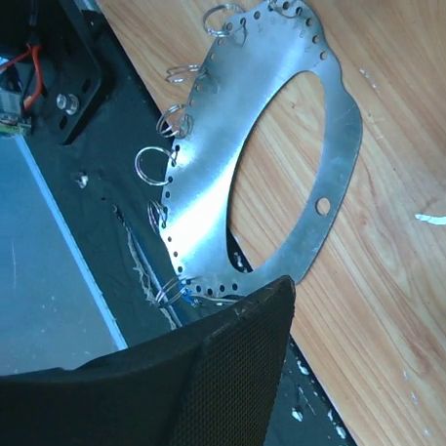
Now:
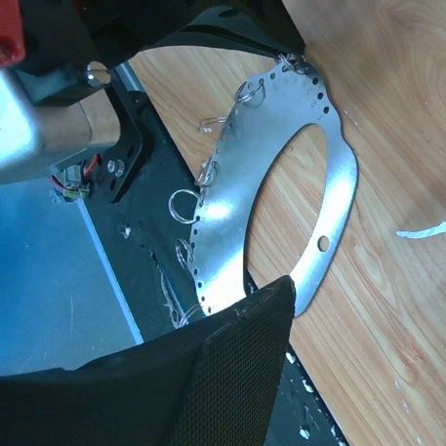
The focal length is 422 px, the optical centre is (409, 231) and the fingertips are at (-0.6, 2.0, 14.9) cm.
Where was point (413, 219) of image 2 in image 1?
[436, 202]
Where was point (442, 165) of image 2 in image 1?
out of view
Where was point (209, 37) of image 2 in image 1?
out of view
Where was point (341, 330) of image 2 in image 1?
[344, 313]
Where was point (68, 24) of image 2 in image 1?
out of view
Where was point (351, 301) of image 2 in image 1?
[358, 283]
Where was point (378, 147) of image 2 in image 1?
[399, 117]
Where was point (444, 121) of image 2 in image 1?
out of view
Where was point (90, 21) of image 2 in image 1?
out of view
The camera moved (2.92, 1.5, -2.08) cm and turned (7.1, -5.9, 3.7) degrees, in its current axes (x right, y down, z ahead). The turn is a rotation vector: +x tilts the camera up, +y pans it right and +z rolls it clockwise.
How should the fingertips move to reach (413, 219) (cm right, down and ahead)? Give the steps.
Match in image 1: (436, 202)
Lens distortion: small
Without the rotation = (436, 202) rotated by (-7.1, 5.9, -3.7) degrees = (480, 251)
Shift in x = 480 - 413 = 67 px
Pixels from centre = 480 - 409 = 71 px
Depth = (focal length * move right - pixels from centre * move ahead) / shift = (422 * 2.92 - 71 * (-2.08)) / 67 = (1232.24 - (-147.68)) / 67 = 1379.92 / 67 = 20.6 cm
Right of the camera = (x - centre x) * depth / focal length = (413 - 409) * 20.6 / 422 = 0.2 cm
Down from the camera = (y - centre y) * depth / focal length = (219 - 231) * 20.6 / 422 = -0.6 cm
Offset = (right, down, depth) - fingertips = (0.2, -0.6, 20.6) - (-0.6, 2.0, 14.9) = (0.8, -2.6, 5.7) cm
Between the fingers? no
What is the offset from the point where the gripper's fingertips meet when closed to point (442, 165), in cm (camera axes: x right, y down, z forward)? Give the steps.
Match in image 1: out of view, so can't triangulate
Depth ≈ 20.0 cm
Right of the camera = (x - centre x) * depth / focal length = (442 - 409) * 20.0 / 422 = 1.6 cm
Down from the camera = (y - centre y) * depth / focal length = (165 - 231) * 20.0 / 422 = -3.1 cm
Offset = (right, down, depth) - fingertips = (1.6, -3.1, 20.0) - (-0.6, 2.0, 14.9) = (2.2, -5.1, 5.1) cm
Between the fingers? no
